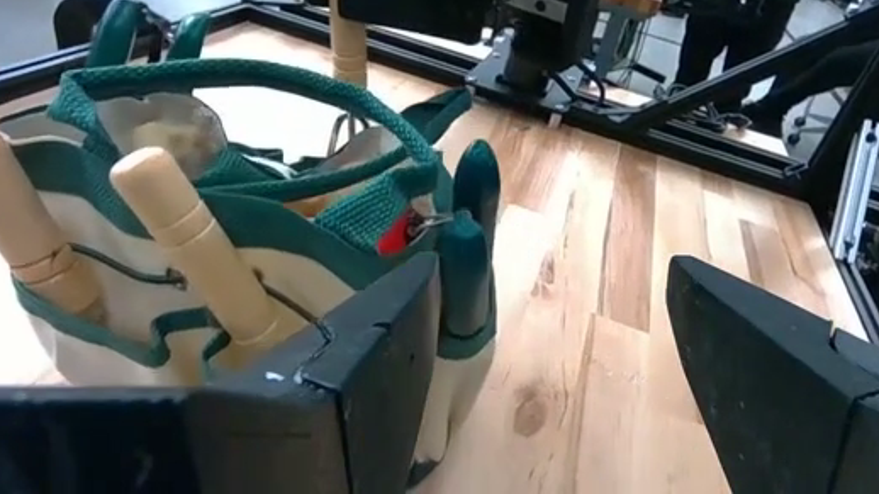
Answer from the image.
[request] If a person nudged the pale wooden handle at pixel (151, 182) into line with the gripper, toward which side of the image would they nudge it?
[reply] right
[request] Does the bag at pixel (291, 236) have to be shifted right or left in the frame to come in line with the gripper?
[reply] right
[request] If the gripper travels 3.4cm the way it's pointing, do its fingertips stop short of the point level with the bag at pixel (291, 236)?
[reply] yes
